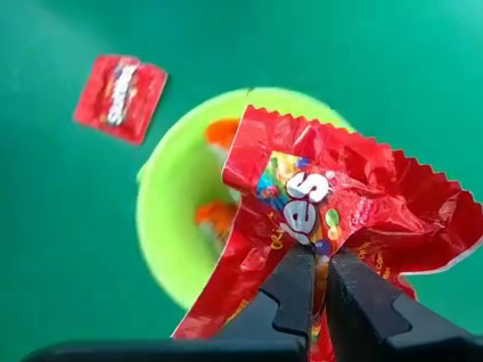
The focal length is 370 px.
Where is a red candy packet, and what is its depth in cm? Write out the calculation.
Position in the image: (125, 83)
Edge pixels: (106, 132), (135, 58)
Apparent size = √((135 - 106)² + (132 - 58)²) = 79 px
True size ≈ 7.9 cm
Depth = focal length · true size / apparent size = 370 · 7.9 / 79 = 37.0 cm
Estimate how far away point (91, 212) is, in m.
0.355
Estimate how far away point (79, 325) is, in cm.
34.0
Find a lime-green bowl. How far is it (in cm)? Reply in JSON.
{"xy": [178, 177], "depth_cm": 25.7}
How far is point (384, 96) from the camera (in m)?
0.345
